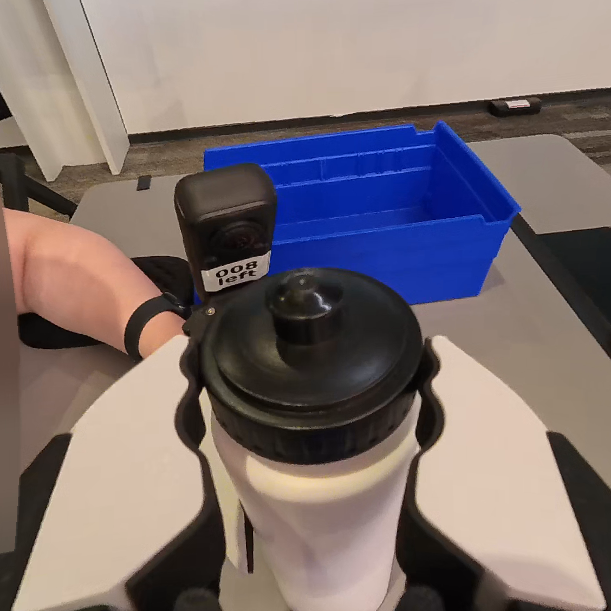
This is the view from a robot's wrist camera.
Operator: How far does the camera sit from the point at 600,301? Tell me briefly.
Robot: 0.44 m, roughly.
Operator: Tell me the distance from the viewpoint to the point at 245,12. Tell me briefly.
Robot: 2.54 m, roughly.
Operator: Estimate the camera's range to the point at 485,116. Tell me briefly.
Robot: Estimated at 2.86 m.
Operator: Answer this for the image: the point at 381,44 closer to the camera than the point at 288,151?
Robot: No.
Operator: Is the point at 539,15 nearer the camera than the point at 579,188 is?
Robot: No.
